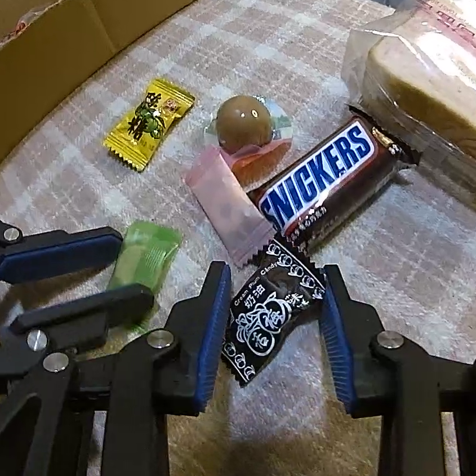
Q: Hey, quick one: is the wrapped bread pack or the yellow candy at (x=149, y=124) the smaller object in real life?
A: yellow candy
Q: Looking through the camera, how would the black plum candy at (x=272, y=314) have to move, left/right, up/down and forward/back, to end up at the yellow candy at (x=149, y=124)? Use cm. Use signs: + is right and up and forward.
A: [-6.1, +7.5, +4.8]
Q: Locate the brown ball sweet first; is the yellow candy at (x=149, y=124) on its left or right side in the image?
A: left
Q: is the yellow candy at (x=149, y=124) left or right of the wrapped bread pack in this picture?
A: left
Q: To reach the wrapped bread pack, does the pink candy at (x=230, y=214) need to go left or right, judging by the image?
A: right
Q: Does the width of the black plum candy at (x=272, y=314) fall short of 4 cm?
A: Yes.
